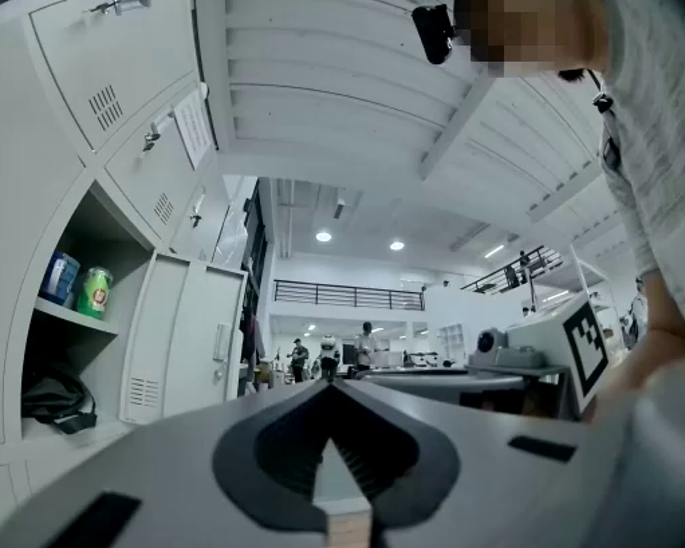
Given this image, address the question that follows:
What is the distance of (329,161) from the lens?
168.8cm

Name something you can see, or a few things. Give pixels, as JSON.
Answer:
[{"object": "can", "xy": [94, 294]}]

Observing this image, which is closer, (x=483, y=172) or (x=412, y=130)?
(x=412, y=130)

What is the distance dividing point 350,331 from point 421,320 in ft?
5.768

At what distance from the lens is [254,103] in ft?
4.176

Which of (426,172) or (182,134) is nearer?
(182,134)

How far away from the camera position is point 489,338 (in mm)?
141

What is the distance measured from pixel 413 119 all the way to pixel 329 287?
3588mm

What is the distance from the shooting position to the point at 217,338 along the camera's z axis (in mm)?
429

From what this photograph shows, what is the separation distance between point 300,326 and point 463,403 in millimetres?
4446

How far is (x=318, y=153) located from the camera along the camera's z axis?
170.9 centimetres

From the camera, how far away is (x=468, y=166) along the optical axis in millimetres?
1741

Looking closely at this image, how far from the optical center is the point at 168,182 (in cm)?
39.7

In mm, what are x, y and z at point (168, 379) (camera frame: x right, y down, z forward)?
(-382, 233, 320)

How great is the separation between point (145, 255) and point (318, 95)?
1.636 m

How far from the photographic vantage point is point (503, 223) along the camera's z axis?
2182 millimetres

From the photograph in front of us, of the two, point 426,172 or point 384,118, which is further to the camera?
point 426,172

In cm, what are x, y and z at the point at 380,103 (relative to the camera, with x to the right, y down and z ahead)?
(31.6, -134.3, 133.2)
